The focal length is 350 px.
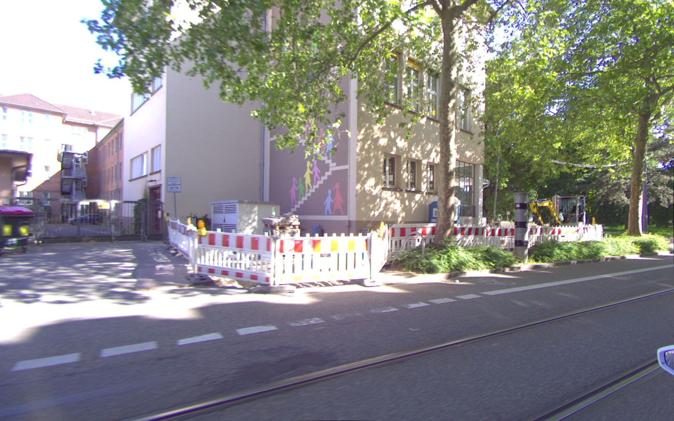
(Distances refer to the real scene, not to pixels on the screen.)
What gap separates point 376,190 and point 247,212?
18.6 feet

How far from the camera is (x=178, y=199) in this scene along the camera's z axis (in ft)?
55.8

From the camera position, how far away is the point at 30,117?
2244 inches

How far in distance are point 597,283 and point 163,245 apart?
13.8 m

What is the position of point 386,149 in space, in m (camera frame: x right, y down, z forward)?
(2.15, -2.81, 15.79)

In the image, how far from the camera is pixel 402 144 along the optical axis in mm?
16648

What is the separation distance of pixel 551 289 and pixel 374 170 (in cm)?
919

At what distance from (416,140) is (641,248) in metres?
10.9

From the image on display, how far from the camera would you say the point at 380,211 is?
15.6 metres

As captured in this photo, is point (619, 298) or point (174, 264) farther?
point (174, 264)

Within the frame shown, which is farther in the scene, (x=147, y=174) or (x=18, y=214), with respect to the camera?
(x=147, y=174)

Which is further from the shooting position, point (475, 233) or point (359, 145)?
point (359, 145)

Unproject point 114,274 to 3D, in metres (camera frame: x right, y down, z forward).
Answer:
(-5.26, 1.39, 8.06)

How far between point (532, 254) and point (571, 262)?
1.24 m

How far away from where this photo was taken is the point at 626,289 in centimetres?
732

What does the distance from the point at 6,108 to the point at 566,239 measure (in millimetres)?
76284

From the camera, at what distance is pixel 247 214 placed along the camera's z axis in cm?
1460

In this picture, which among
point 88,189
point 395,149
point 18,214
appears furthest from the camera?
point 88,189

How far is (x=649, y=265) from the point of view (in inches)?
441

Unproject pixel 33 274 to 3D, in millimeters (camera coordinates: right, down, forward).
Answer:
(-6844, 1321, 7721)

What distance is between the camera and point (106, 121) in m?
68.2

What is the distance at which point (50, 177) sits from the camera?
192 feet

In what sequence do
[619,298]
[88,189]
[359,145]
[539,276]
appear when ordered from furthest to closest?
[88,189], [359,145], [539,276], [619,298]
